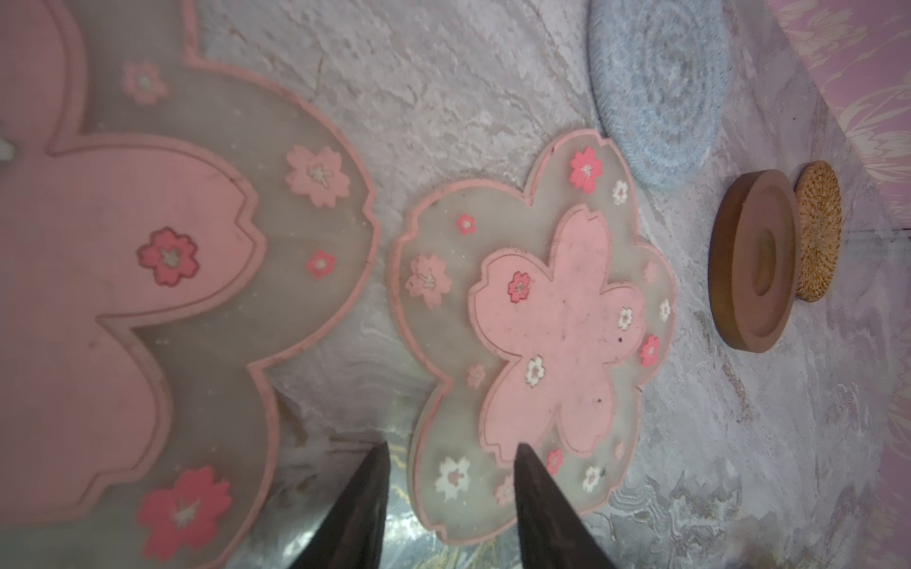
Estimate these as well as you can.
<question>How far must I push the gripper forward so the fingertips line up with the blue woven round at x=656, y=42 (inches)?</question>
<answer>4.2 inches.</answer>
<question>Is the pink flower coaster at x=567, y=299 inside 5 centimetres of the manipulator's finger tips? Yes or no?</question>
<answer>No.</answer>
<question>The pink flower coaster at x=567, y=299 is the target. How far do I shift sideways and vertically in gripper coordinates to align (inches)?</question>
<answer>Right by 1.9 inches, up by 0.8 inches.</answer>
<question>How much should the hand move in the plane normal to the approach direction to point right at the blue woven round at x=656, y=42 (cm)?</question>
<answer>Right by 9.2 centimetres, up by 11.2 centimetres.</answer>
